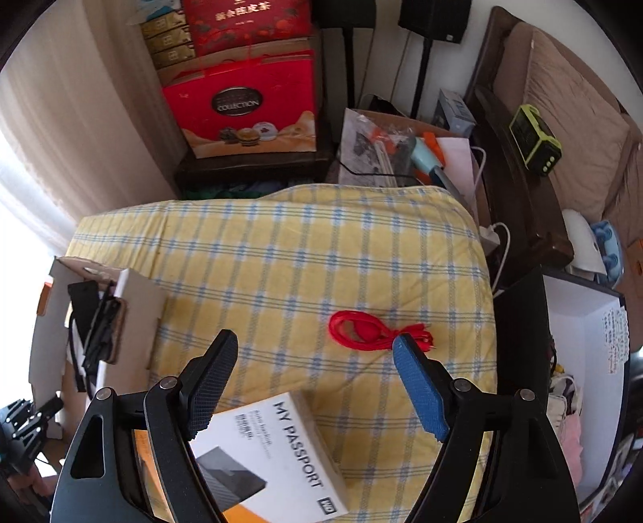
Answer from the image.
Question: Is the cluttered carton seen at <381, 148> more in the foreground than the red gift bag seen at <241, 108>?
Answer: no

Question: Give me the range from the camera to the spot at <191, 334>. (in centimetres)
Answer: approximately 20.0 centimetres

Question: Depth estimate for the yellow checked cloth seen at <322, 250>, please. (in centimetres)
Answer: approximately 23.1 centimetres

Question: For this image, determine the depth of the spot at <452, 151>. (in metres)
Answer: approximately 0.516 metres

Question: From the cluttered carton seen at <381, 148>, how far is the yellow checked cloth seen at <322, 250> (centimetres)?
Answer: approximately 40.2 centimetres

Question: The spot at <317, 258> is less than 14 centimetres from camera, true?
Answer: no

